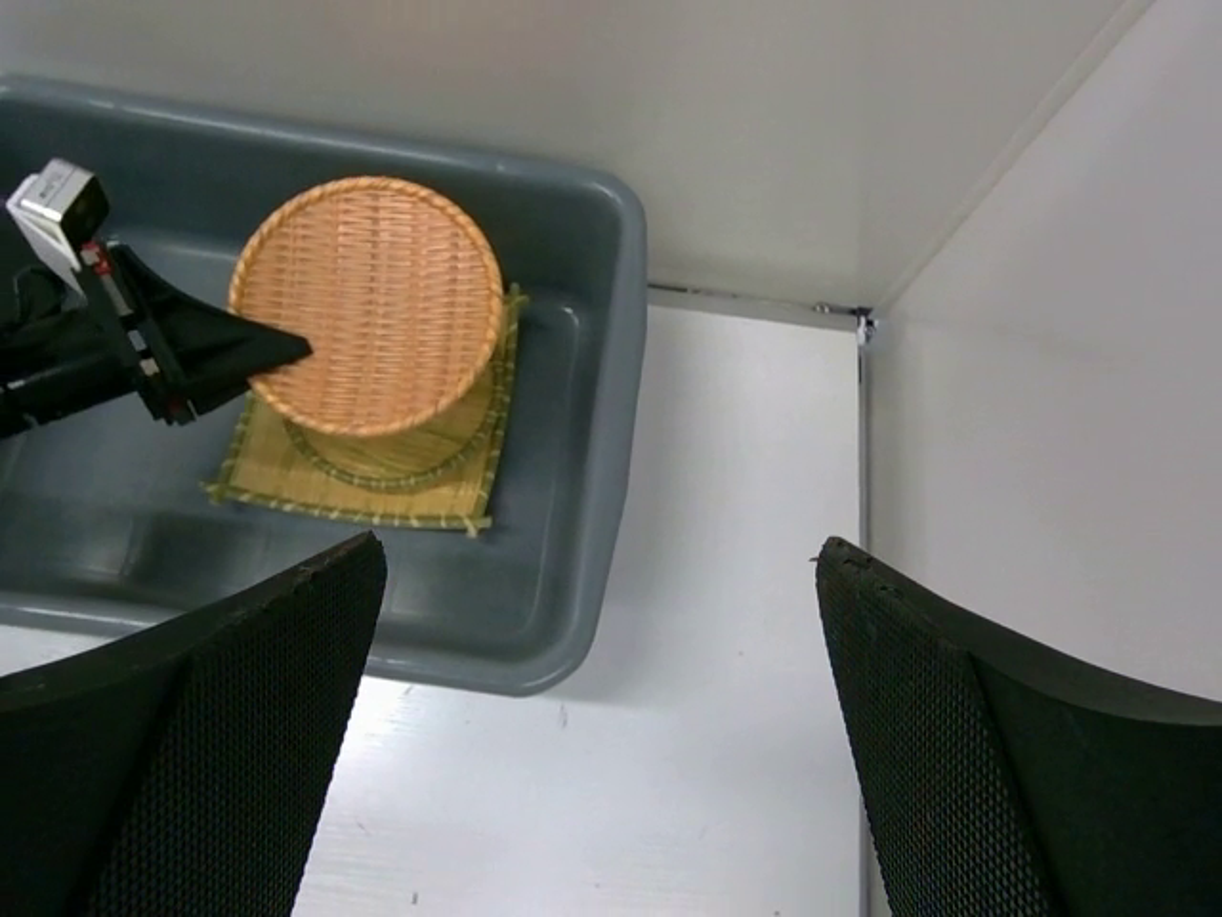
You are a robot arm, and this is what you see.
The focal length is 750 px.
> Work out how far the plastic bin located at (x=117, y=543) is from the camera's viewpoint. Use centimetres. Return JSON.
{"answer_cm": 56.6}
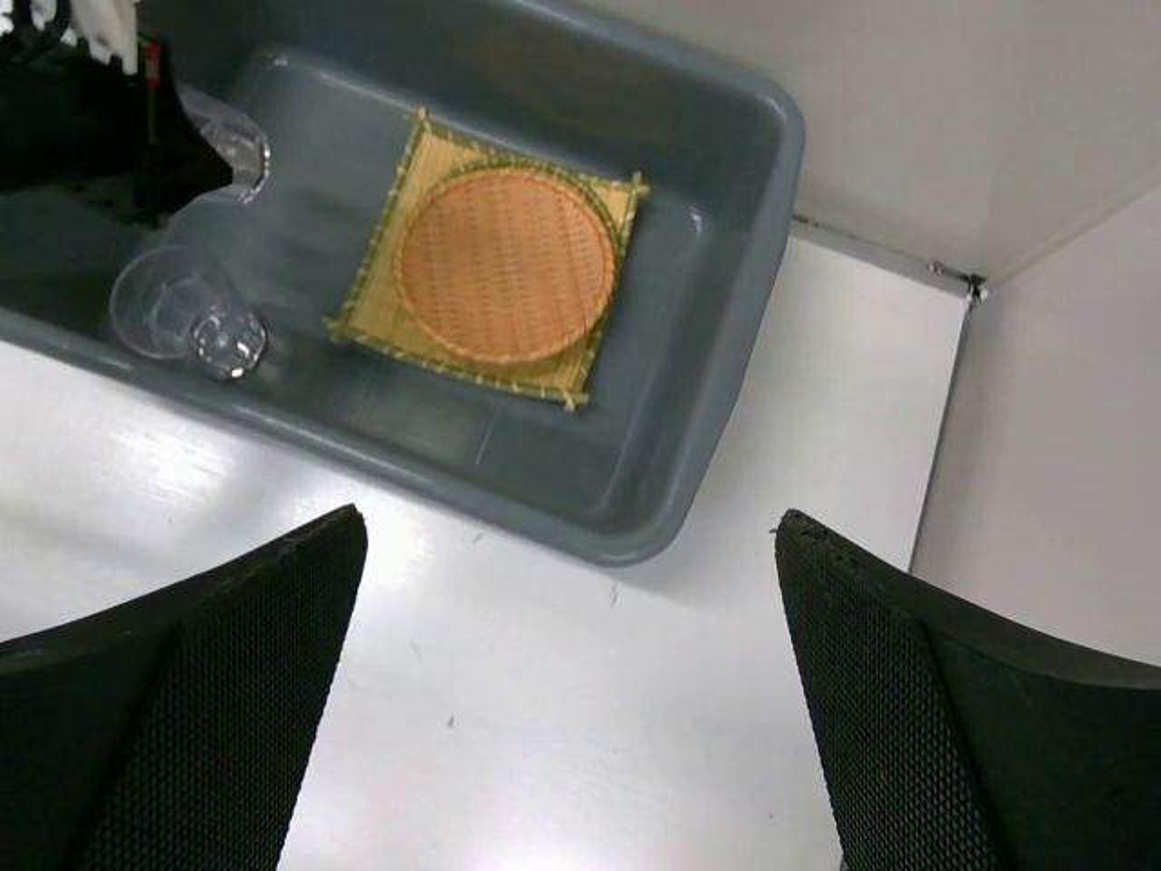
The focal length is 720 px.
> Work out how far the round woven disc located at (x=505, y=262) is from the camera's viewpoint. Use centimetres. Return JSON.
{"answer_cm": 59.0}
